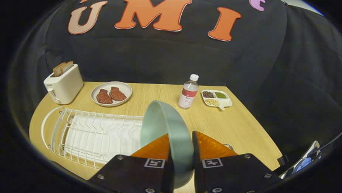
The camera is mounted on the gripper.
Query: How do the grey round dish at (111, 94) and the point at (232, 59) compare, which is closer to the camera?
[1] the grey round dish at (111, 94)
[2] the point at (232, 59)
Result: [1]
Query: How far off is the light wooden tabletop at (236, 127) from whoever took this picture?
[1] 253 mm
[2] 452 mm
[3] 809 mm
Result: [2]
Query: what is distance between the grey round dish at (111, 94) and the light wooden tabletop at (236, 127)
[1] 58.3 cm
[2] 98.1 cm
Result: [1]
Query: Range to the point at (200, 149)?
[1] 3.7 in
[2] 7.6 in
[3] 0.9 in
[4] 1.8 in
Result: [1]
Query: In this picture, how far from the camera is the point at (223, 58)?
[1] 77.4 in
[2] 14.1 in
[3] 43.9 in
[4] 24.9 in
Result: [4]
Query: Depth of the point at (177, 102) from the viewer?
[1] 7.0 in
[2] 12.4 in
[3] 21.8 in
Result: [3]
